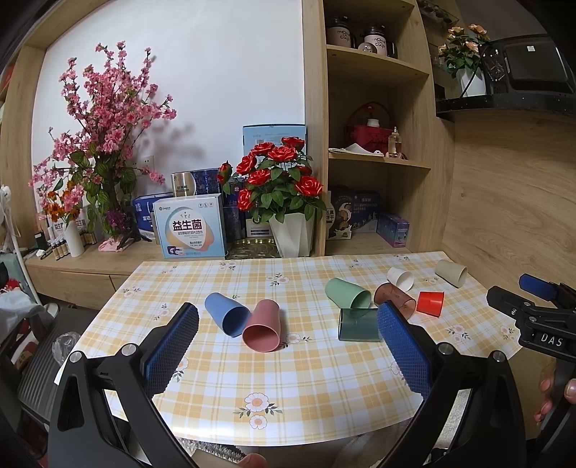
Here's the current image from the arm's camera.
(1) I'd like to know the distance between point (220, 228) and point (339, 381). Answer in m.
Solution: 0.647 m.
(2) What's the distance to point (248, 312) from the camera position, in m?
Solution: 0.441 m.
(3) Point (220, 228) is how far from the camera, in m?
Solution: 0.794 m.
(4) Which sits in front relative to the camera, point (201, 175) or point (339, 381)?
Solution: Point (339, 381).
